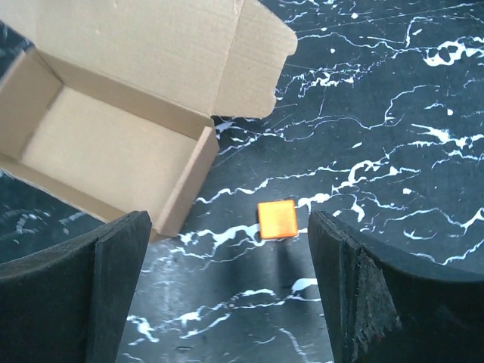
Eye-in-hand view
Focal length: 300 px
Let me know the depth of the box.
approx. 11.6 inches
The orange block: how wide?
approx. 1.1 inches
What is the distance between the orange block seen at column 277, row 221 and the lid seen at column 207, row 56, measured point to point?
approx. 5.4 inches
